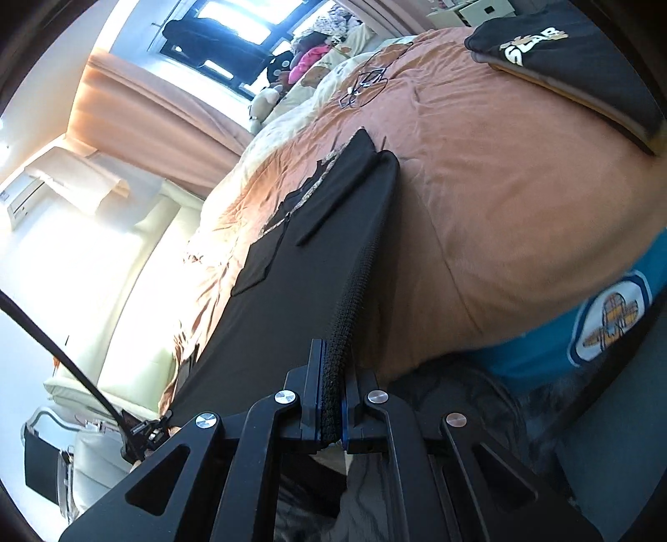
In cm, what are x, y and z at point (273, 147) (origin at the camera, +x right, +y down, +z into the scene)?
(-25.3, -60.6, 104.6)

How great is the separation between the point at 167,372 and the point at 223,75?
7.443ft

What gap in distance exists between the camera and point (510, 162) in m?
0.160

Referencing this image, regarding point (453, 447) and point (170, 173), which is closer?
point (453, 447)

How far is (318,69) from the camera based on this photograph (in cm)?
121.2

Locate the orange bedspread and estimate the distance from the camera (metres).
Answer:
(500, 175), 0.164 metres

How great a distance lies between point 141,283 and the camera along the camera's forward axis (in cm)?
122.9

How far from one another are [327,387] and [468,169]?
216 millimetres

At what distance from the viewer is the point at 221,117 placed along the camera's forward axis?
4.333 feet

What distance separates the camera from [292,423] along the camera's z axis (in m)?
0.075

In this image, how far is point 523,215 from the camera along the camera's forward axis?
13.6 centimetres

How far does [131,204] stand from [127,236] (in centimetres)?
28.7

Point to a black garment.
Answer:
[300, 284]

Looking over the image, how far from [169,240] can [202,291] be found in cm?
75.4

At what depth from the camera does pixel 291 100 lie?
4.398ft

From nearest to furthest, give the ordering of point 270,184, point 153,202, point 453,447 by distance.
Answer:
point 453,447 < point 270,184 < point 153,202

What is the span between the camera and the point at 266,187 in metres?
1.059

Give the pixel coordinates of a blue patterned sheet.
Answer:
(584, 334)

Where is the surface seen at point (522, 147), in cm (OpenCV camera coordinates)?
(16.3, -11.4, 15.4)

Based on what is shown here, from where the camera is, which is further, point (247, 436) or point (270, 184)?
point (270, 184)
